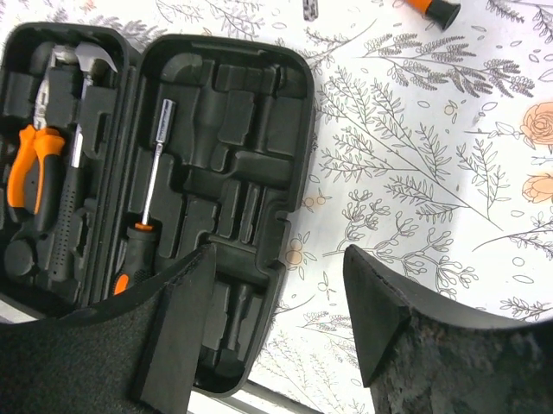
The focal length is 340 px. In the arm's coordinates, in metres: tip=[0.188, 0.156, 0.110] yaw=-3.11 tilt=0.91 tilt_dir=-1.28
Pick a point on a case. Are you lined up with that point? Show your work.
Case: at (233, 170)
Where the gripper would land if lowered straight down: (325, 234)
Gap right in the image ≈ -0.069 m
Gap up in the image ≈ 0.049 m
Image right, in the arm's axes = (cos(yaw), sin(yaw)) = (cos(-3.11), sin(-3.11)) = (-1.000, -0.032)
Image up, in the arm's axes = (-sin(yaw), cos(yaw)) = (0.032, -1.000)
Move = gap right × image right + gap up × image up = -0.069 × (-1.000, -0.032) + 0.049 × (0.032, -1.000) = (0.071, -0.047) m
New position = tip + move = (0.188, 0.156) + (0.071, -0.047) = (0.259, 0.109) m
Distance to move = √(0.071² + (-0.047)²) = 0.085 m
Lined up (within 0.02 m)? 0.085 ≥ 0.02, so no
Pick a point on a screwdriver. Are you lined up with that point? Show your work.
Screwdriver: at (136, 269)
Where the gripper would land if lowered straight down: (325, 234)
Gap right in the image ≈ -0.143 m
Gap up in the image ≈ -0.028 m
Image right, in the arm's axes = (cos(yaw), sin(yaw)) = (cos(-3.11), sin(-3.11)) = (-1.000, -0.032)
Image up, in the arm's axes = (-sin(yaw), cos(yaw)) = (0.032, -1.000)
Move = gap right × image right + gap up × image up = -0.143 × (-1.000, -0.032) + (-0.028) × (0.032, -1.000) = (0.142, 0.033) m
New position = tip + move = (0.188, 0.156) + (0.142, 0.033) = (0.330, 0.189) m
Distance to move = √(0.142² + 0.033²) = 0.146 m
Lined up (within 0.02 m)? 0.146 ≥ 0.02, so no
